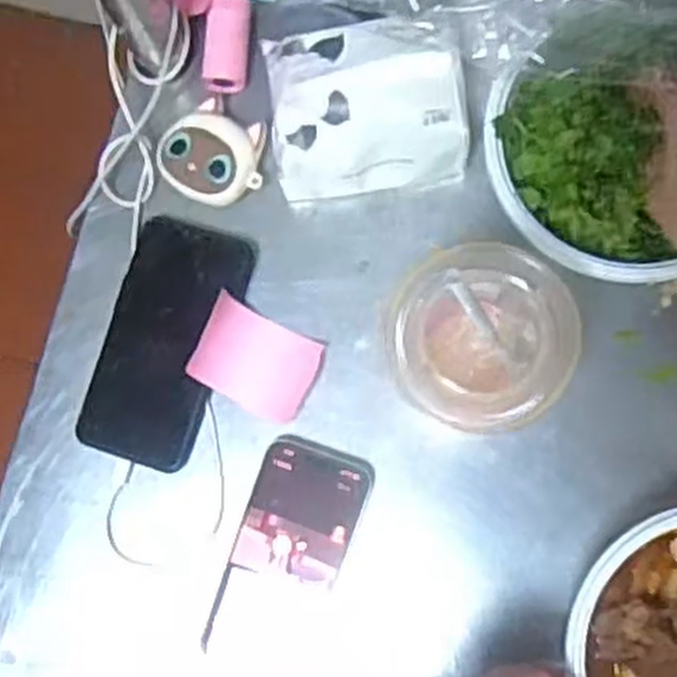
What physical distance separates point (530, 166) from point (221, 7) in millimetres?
231

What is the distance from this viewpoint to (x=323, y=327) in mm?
614

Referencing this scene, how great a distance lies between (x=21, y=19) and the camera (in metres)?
1.679

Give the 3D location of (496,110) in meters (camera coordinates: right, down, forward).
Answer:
(0.093, -0.134, 0.560)

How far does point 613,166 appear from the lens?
555mm

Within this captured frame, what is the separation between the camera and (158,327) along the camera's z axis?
60.6 cm

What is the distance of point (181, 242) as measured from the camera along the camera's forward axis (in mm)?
609

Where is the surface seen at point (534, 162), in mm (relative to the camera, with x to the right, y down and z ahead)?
(118, -106, 570)

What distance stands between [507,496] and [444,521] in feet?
0.142

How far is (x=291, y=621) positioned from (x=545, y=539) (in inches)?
6.64

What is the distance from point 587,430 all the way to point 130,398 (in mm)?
293

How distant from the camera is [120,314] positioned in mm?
616

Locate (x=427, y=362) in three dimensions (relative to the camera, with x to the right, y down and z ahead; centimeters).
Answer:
(4.6, 1.3, 48.5)

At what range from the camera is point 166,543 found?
0.593 metres

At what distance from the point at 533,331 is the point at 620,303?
0.452 feet

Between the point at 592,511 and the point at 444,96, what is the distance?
26.8cm

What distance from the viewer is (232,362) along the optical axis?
58.0 centimetres

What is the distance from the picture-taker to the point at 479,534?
0.591m
